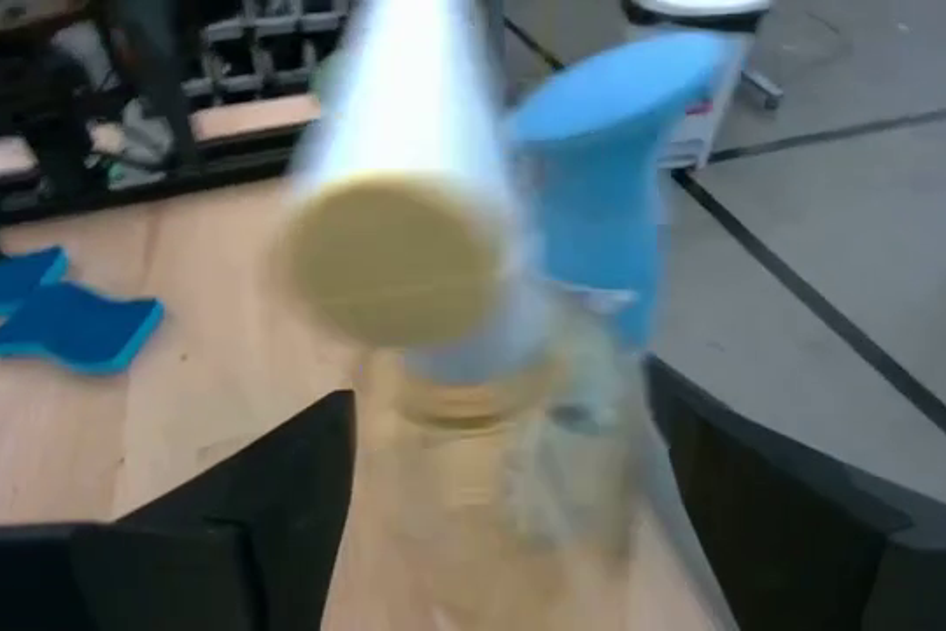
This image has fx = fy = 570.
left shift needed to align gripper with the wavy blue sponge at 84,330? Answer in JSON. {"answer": true}
